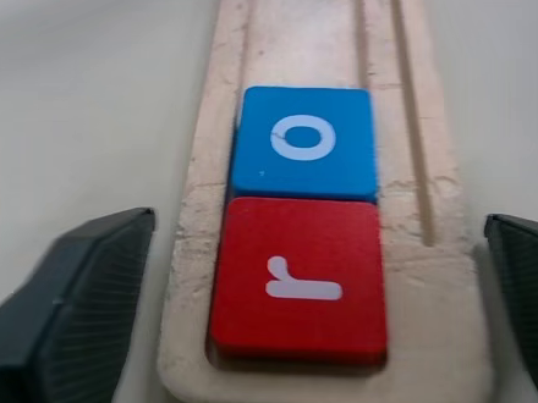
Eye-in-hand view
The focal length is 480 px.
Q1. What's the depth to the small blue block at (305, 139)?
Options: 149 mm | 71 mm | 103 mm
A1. 103 mm

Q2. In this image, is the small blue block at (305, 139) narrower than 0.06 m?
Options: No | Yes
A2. Yes

